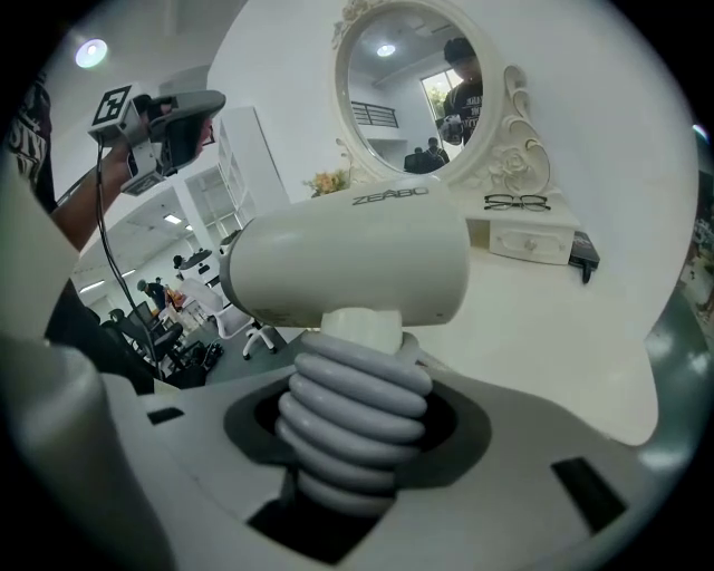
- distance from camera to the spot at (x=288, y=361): 1.162 metres.
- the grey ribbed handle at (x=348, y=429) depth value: 0.055 metres.
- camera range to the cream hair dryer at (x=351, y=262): 0.077 metres.
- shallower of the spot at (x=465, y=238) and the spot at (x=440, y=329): The spot at (x=465, y=238).
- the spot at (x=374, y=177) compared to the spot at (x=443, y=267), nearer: The spot at (x=443, y=267).
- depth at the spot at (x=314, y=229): 0.082 metres.
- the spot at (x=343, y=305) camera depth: 0.086 metres.
